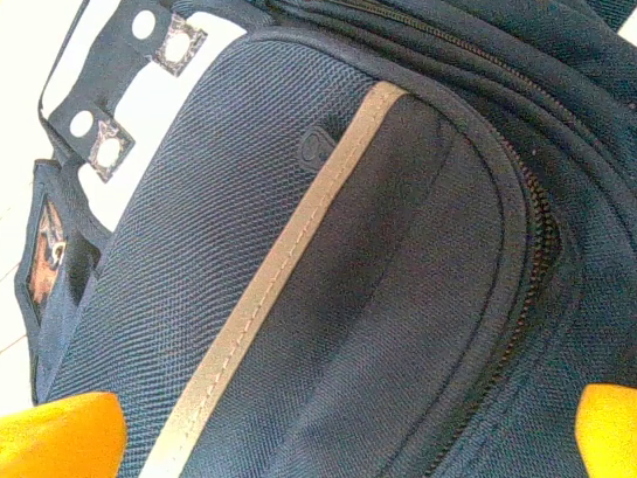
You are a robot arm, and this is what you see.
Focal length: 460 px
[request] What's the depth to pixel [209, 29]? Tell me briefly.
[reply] Close to 0.201 metres.
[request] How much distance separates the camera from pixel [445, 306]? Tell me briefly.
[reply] Around 0.104 metres.
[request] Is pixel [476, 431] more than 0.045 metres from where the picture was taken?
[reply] Yes.
